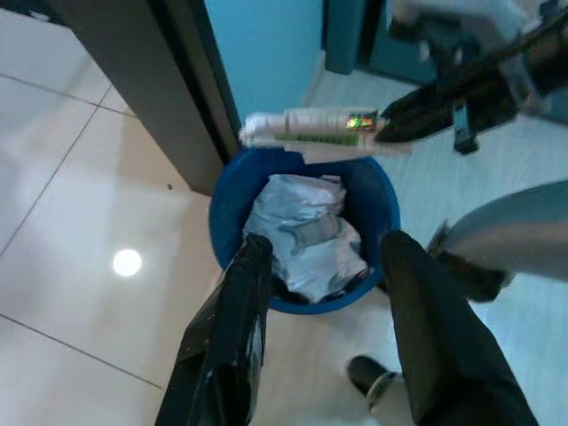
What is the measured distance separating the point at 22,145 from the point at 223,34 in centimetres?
77.2

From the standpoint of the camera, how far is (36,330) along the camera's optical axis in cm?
75.8

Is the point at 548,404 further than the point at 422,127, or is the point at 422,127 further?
the point at 548,404

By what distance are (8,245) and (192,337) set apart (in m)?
0.99

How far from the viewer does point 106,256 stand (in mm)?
813

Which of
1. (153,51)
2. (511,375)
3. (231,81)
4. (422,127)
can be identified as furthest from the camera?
(231,81)

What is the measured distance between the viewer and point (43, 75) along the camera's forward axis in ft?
3.28

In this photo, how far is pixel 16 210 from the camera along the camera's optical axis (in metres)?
0.86

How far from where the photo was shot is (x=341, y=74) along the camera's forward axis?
3.153 feet

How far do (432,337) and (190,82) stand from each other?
47.6cm

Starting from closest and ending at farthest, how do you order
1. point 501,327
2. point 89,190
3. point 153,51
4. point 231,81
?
1. point 153,51
2. point 231,81
3. point 501,327
4. point 89,190

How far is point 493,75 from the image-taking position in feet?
0.70

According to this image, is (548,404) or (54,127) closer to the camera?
(548,404)

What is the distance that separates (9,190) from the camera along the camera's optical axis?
881mm

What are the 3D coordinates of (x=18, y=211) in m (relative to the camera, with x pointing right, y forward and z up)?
(-0.647, 0.862, -0.003)

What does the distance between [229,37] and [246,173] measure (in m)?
0.23

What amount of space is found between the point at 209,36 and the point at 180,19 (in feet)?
0.13

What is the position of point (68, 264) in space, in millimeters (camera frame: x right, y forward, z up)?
(-495, 812, -121)

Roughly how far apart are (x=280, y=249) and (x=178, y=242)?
0.28m

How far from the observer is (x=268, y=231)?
0.67 meters

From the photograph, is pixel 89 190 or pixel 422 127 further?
pixel 89 190

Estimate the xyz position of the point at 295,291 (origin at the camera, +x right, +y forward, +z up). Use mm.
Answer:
(13, 597, -133)

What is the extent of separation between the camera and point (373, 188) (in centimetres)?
58.4
